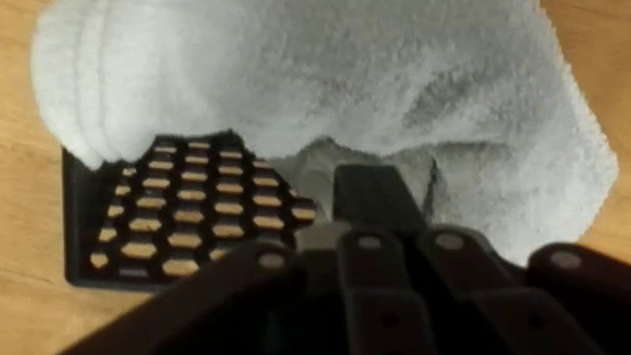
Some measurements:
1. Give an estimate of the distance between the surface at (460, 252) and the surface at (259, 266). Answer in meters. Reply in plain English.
Estimated: 0.037m.
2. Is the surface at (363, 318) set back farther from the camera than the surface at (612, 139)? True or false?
False
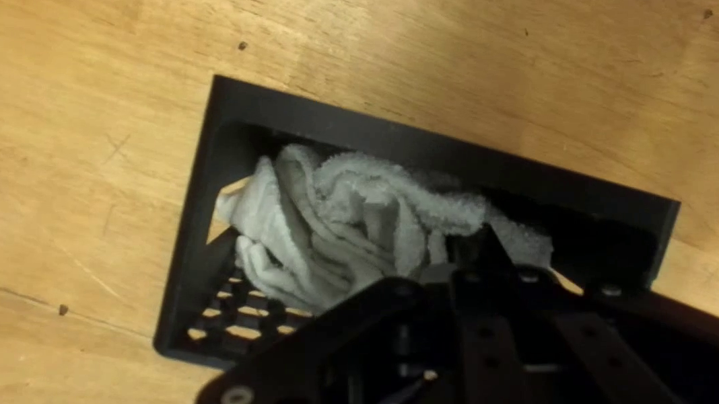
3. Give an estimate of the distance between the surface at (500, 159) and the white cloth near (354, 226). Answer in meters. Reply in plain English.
Estimated: 0.073m.
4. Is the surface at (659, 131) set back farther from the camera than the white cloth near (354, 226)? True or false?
True
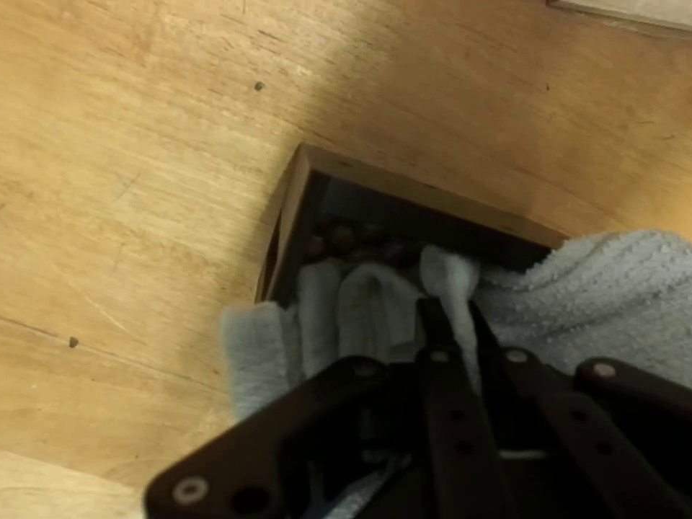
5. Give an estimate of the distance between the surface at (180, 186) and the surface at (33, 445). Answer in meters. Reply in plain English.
Estimated: 0.174m.
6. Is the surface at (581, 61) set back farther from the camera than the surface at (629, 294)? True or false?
True
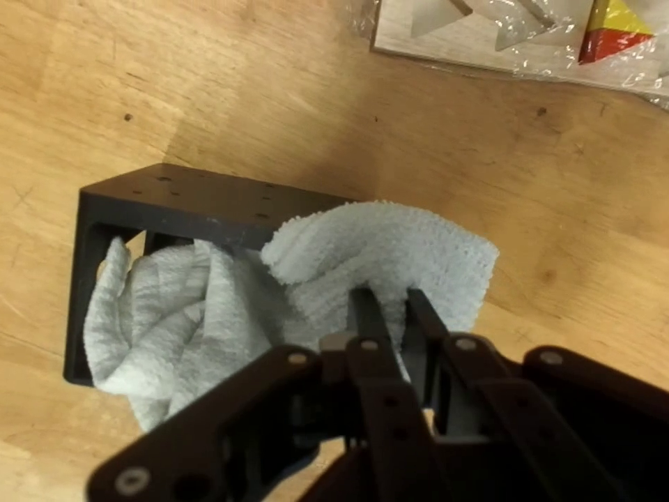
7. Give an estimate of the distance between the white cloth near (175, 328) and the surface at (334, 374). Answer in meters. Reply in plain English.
Estimated: 0.081m.
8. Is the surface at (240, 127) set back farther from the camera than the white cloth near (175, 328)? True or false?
True
